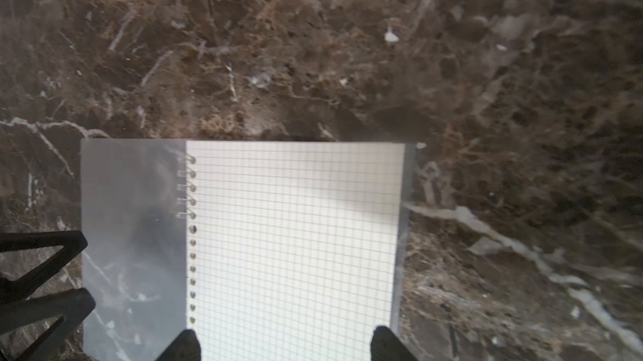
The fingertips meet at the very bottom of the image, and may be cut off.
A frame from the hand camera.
Measure the gap from the fingertips to the small notebook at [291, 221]. Use centimetres. Roughly is fine. -> about 8 cm
